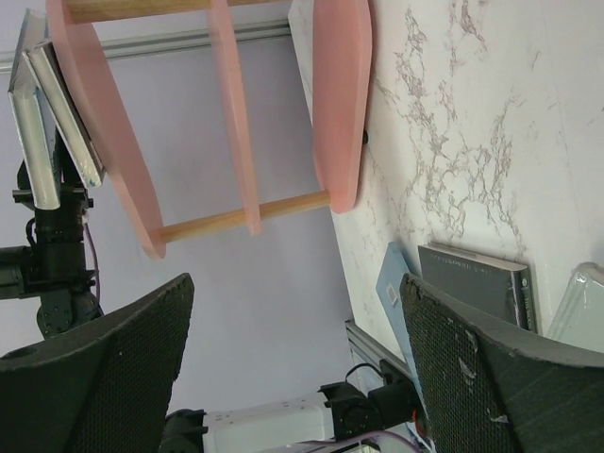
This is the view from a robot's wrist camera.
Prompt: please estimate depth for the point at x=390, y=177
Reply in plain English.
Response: Close to 520 mm.

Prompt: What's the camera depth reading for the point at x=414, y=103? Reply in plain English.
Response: It's roughly 420 mm from the lens.

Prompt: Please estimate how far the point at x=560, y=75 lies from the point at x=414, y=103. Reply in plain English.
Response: My estimate is 182 mm.

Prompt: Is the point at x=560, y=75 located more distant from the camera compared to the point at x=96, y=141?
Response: no

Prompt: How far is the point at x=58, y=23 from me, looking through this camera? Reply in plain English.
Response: It's 368 mm away.

